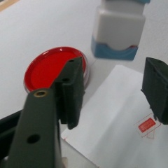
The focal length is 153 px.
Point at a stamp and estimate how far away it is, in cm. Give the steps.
Position in the image: (117, 31)
Edge pixels: (94, 23), (141, 32)
Apparent span = √((141 - 94)² + (32 - 23)²) = 48 px
True span ≈ 2.6 cm
Distance from the camera = focal length · true span / apparent span = 153 · 2.6 / 48 = 8.3 cm
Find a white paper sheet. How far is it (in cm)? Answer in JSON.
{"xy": [113, 115], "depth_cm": 14.9}
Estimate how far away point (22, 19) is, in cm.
30.3
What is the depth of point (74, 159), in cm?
13.2
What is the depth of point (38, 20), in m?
0.289
